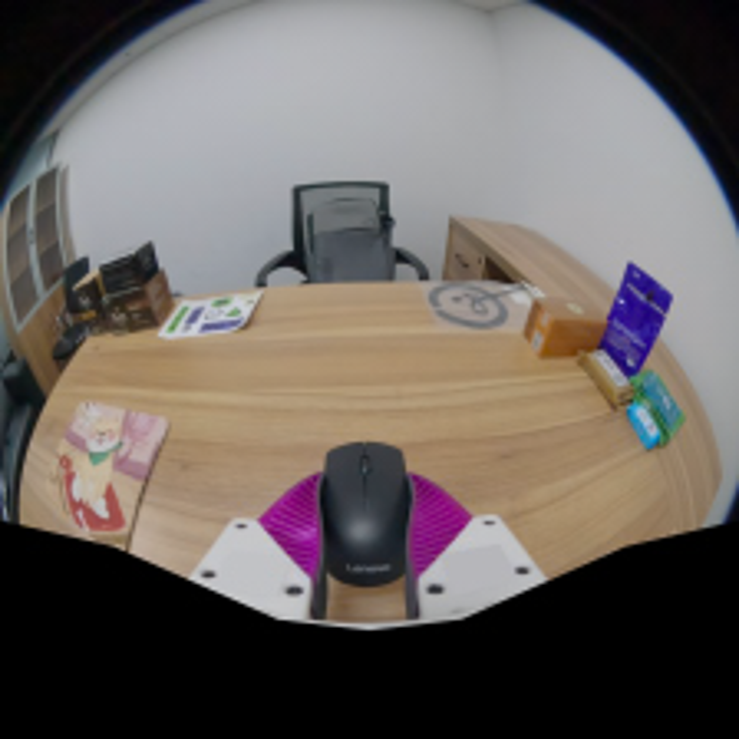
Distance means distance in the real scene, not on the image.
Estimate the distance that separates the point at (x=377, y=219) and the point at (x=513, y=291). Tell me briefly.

Approximately 68.4cm.

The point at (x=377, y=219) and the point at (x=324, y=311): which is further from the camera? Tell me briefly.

the point at (x=377, y=219)

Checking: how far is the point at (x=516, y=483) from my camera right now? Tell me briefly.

About 26.0cm.

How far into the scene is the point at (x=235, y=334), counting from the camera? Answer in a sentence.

Its depth is about 44.4cm.

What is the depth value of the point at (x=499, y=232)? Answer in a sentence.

Its depth is about 101.3cm.

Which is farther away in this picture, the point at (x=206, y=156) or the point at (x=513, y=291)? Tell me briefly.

Farther: the point at (x=206, y=156)

